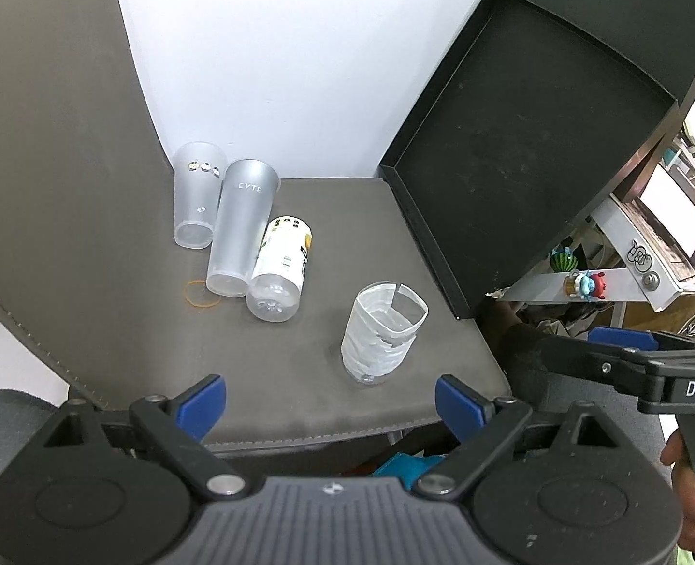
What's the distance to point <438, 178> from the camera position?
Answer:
55.2 centimetres
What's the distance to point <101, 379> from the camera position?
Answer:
21.4 centimetres
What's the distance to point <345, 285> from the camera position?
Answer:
46.9 centimetres
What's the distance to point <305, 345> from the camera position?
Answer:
40.3 centimetres
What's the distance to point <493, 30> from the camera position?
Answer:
41.1 centimetres
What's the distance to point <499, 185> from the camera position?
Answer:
44.7 centimetres
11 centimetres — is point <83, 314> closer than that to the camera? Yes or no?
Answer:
No
